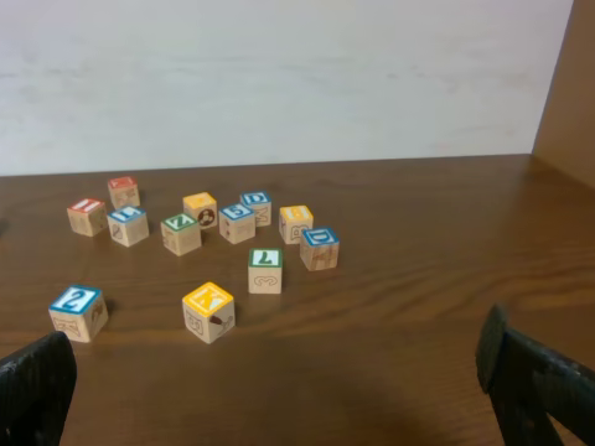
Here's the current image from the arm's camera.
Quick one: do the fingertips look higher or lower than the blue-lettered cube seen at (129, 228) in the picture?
lower
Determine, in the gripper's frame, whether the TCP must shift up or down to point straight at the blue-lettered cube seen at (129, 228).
down
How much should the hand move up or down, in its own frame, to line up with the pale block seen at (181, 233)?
down 108 millimeters
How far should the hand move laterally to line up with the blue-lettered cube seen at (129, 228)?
left 152 millimeters
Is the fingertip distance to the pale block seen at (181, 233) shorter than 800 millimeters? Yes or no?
yes
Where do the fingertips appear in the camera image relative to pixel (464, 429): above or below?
above
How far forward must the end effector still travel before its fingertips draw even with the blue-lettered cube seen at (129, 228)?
~307 millimeters
